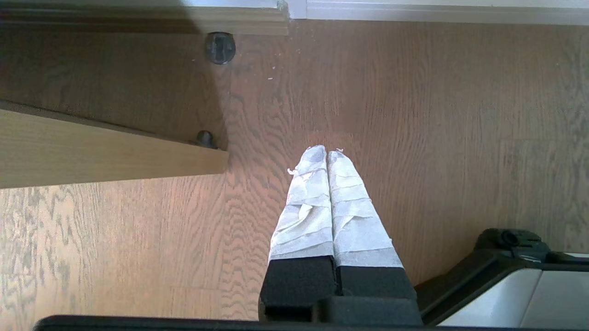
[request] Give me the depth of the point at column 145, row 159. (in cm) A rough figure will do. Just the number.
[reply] 30
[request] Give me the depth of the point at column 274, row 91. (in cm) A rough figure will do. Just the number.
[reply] 60
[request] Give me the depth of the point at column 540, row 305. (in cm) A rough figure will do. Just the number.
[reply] 40
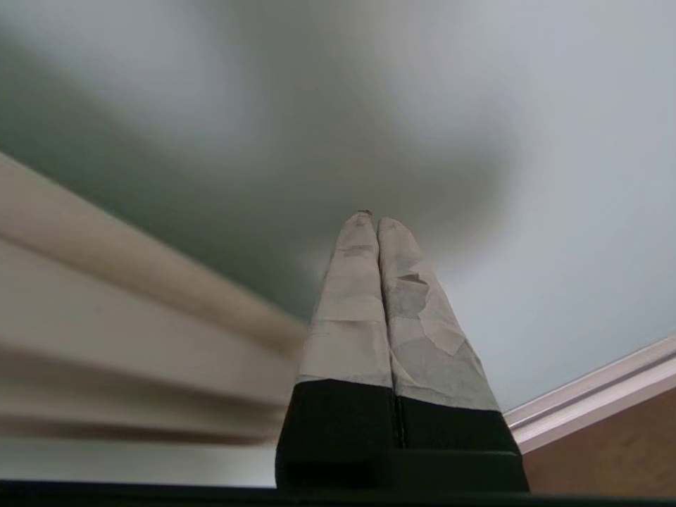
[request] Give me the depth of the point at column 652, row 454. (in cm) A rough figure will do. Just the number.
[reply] 64
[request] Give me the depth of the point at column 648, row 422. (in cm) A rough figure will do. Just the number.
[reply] 66
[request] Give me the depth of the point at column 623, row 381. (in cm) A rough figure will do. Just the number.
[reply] 63
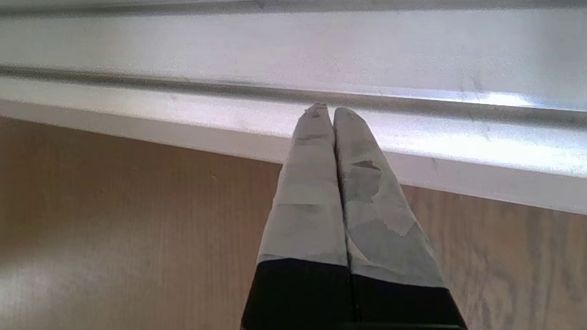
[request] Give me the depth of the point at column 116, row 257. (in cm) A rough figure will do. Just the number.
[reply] 37
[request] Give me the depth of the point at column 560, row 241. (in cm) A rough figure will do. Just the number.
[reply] 22
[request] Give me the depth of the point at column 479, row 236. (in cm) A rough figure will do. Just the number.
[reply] 24
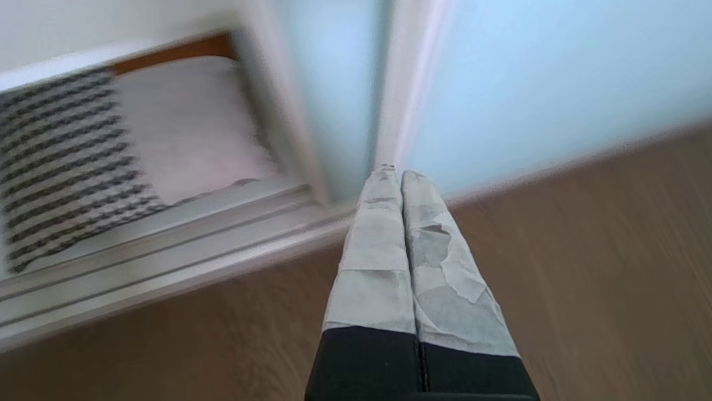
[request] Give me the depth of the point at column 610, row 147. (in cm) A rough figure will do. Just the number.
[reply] 82
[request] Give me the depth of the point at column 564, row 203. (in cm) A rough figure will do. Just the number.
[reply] 85
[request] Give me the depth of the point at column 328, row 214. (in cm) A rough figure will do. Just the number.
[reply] 77
